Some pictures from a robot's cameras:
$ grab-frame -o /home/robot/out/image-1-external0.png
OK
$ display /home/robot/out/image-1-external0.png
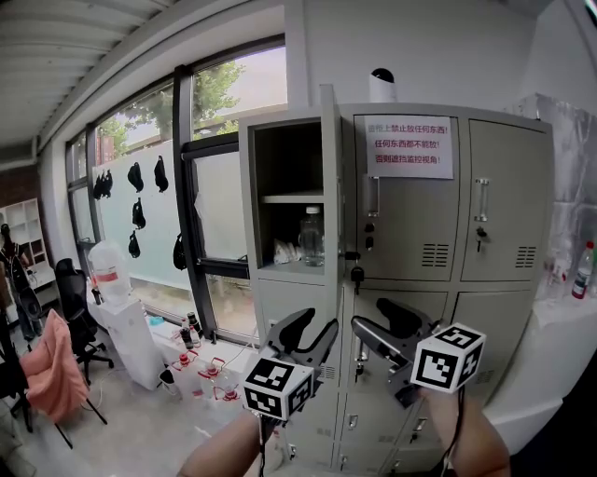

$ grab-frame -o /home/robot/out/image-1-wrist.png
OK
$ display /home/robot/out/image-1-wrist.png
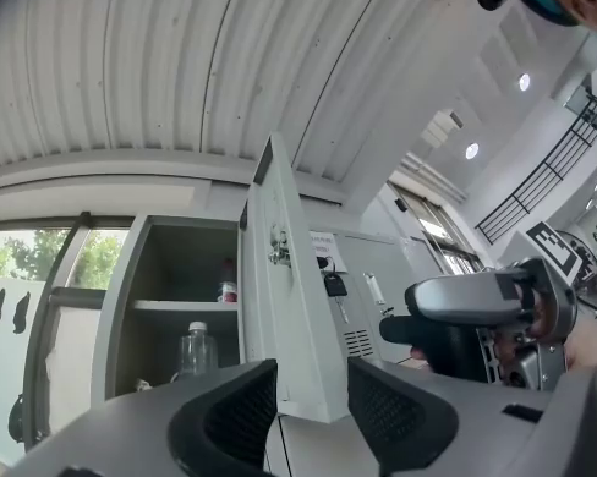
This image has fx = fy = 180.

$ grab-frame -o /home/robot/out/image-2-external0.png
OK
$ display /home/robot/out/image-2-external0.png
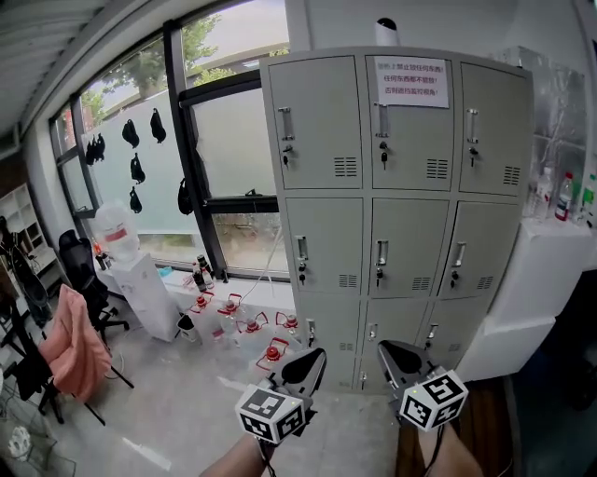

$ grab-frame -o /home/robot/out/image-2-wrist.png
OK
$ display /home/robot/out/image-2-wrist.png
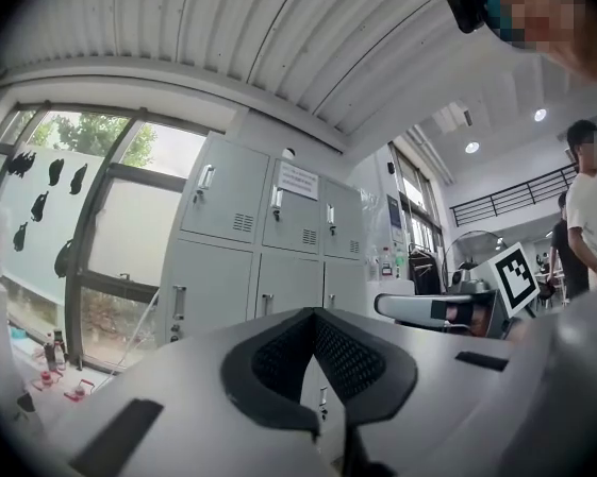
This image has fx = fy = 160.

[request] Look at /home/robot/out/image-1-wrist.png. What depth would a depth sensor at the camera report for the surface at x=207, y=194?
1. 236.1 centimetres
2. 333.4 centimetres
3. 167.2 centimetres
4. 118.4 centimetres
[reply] 4
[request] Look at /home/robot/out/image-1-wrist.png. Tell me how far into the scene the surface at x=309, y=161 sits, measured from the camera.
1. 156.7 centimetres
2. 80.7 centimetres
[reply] 1
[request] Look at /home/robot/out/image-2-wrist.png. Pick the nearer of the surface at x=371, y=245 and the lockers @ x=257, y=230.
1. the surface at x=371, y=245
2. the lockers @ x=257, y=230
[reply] 2
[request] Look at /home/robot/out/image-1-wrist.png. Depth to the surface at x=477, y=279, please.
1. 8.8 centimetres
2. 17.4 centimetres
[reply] 1
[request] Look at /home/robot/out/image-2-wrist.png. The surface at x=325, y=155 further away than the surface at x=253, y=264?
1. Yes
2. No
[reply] 1
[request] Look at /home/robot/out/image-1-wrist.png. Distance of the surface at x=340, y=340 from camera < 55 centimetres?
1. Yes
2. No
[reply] 1
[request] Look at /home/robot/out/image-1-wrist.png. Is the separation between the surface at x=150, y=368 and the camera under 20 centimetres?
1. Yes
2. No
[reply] 2
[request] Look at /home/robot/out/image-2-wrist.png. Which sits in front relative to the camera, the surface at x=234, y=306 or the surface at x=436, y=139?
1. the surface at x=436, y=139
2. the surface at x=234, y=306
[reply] 2
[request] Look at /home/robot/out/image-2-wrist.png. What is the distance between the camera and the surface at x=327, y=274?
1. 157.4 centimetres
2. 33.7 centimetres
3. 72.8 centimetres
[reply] 3
